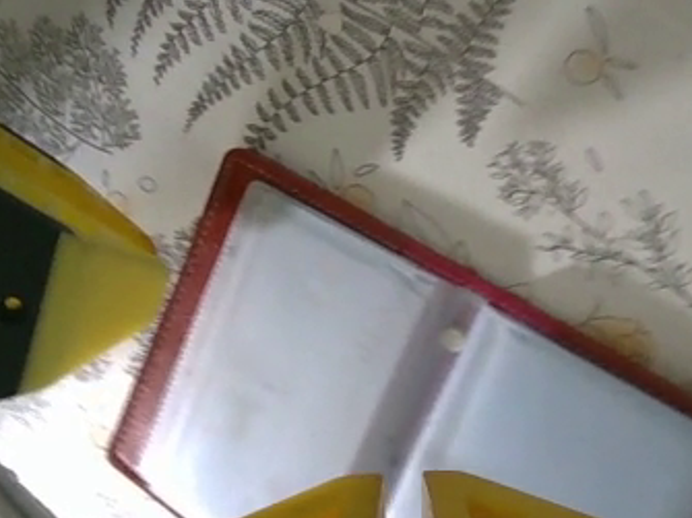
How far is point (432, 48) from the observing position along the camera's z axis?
0.650 feet

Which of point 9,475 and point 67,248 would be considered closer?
point 67,248

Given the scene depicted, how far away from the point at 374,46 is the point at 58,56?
4.38 inches

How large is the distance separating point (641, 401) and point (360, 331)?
0.226ft

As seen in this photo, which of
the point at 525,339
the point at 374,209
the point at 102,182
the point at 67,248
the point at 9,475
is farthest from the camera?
the point at 9,475

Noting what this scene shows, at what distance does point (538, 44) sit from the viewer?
0.186m

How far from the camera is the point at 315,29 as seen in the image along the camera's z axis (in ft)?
0.699

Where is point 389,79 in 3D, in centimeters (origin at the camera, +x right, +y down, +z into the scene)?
(1.1, -4.6, 20.4)

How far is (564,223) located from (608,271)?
0.015 meters

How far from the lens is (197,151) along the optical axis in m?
0.234

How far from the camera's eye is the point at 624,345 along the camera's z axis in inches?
7.17

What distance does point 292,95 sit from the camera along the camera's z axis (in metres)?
0.218

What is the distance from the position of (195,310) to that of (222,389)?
0.023m

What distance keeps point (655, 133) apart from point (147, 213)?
0.147m

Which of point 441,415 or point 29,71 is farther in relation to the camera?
point 29,71

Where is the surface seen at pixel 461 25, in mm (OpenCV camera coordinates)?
(29, -57, 194)

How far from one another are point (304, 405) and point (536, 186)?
0.269 ft

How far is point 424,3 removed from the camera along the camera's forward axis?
198 mm

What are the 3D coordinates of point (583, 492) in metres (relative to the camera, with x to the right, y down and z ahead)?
(0.053, 0.052, 0.180)

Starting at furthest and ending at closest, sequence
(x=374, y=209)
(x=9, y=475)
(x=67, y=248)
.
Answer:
(x=9, y=475) → (x=374, y=209) → (x=67, y=248)

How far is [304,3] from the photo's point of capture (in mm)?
214

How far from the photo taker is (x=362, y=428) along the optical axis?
0.678 feet
